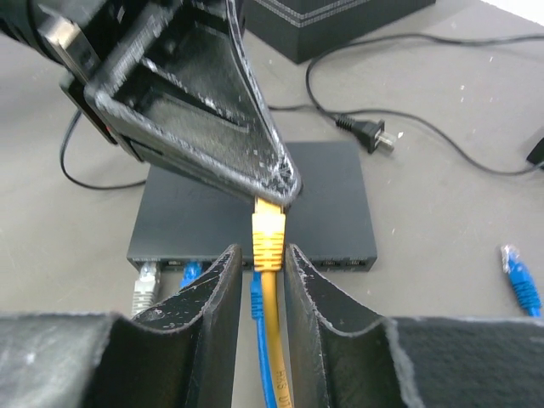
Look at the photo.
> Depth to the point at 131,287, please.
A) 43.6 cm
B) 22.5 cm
B)
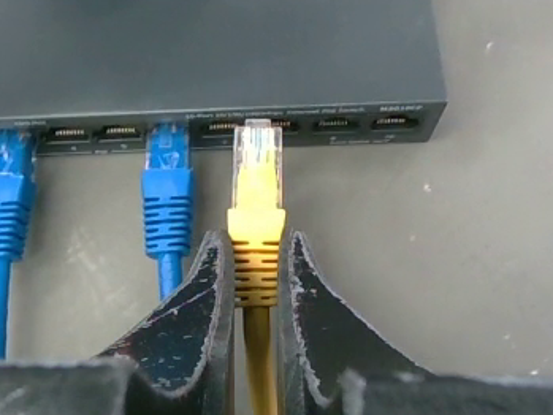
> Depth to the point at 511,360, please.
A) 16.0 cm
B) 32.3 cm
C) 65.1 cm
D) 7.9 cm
A)
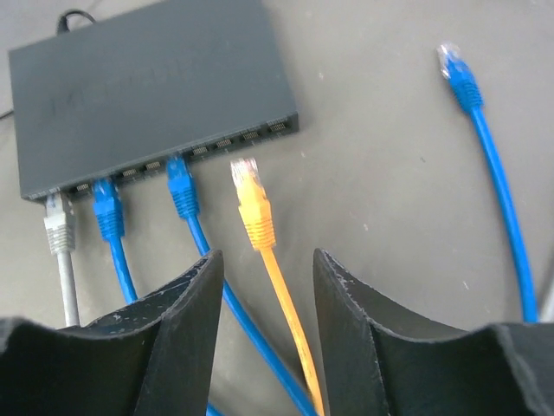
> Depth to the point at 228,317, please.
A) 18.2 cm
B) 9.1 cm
A)
